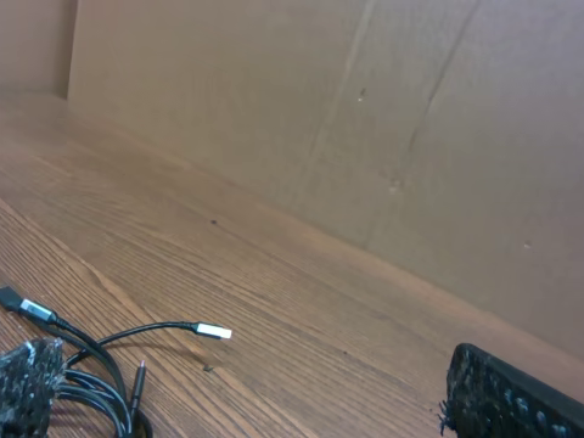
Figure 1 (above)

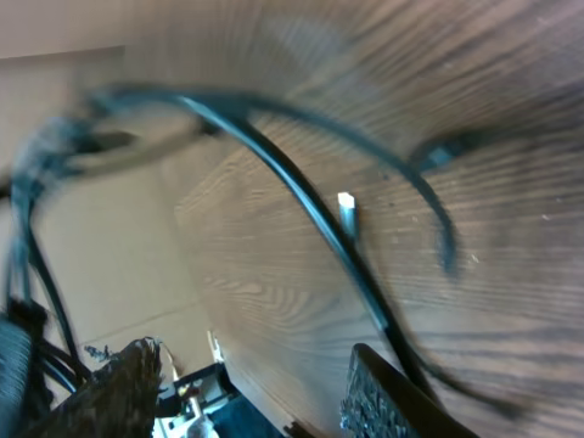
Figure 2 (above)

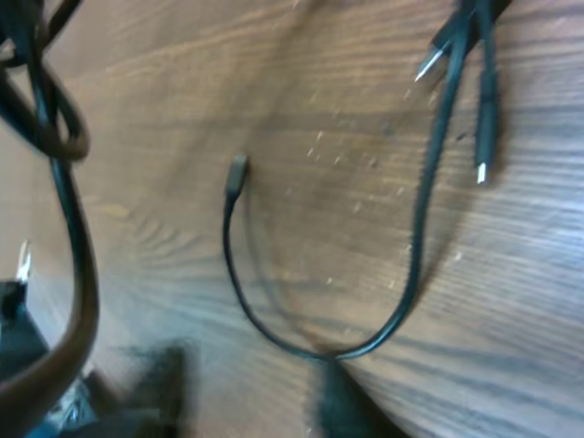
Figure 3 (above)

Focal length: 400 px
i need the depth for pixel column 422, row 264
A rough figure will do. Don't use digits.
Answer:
Eighteen centimetres
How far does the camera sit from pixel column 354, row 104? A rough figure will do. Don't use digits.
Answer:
Twenty-one centimetres
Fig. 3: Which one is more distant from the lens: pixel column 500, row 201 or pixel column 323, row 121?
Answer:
Pixel column 323, row 121
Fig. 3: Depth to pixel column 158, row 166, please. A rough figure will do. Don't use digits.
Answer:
Thirty-six centimetres
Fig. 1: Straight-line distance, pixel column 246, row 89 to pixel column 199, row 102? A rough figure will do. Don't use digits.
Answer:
Eleven centimetres
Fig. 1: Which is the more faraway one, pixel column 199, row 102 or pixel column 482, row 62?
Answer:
Pixel column 199, row 102
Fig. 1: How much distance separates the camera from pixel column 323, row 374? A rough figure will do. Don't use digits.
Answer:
Thirty-seven centimetres
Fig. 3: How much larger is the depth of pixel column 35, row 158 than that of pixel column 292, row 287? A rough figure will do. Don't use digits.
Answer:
Fifty-one centimetres
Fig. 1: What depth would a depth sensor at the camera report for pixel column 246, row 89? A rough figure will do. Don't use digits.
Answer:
Seventy centimetres
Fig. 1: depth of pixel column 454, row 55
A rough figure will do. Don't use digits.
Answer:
Fifty-six centimetres
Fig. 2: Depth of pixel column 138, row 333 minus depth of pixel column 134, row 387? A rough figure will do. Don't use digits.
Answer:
Seventy-nine centimetres
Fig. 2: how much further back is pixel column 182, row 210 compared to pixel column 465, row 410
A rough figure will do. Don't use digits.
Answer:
Fifty-seven centimetres
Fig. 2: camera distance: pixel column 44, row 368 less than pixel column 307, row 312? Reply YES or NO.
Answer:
YES
